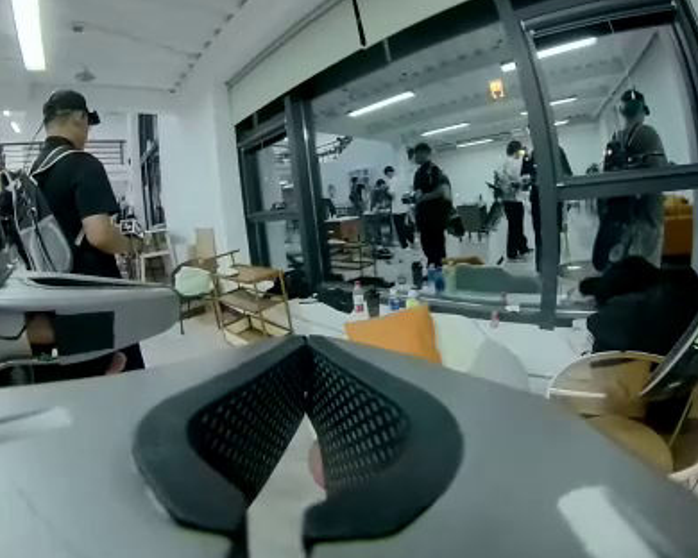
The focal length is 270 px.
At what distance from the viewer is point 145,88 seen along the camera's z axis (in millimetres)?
2248

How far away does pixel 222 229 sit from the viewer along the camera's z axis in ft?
8.310

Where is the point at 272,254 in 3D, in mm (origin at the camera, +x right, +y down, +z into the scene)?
(-835, -250, 2900)

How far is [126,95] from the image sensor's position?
83.17 inches

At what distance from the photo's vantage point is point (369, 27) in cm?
120.0

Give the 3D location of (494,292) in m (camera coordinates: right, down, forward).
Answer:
(1.020, 0.124, 1.850)

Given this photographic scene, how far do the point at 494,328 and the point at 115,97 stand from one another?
4.302 m

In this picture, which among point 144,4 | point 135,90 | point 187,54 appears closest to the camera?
point 144,4

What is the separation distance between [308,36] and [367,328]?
202.7 centimetres

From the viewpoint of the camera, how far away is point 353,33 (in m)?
1.267

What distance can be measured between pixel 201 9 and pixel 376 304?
8.720ft

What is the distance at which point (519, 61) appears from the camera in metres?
0.903

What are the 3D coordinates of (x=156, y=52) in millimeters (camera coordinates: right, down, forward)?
(-1883, -2142, 1632)

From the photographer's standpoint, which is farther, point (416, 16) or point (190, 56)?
point (190, 56)

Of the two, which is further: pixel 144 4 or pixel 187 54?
pixel 187 54

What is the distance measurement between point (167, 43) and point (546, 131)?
3.094m

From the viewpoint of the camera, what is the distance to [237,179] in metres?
2.500

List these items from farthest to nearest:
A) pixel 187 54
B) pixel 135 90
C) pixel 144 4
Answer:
pixel 135 90 > pixel 187 54 > pixel 144 4

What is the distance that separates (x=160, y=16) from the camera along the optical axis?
119.2 cm

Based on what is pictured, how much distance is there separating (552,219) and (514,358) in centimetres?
63.3

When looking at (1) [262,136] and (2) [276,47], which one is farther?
(1) [262,136]

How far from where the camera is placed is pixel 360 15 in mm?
1198

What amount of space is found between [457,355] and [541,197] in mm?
796
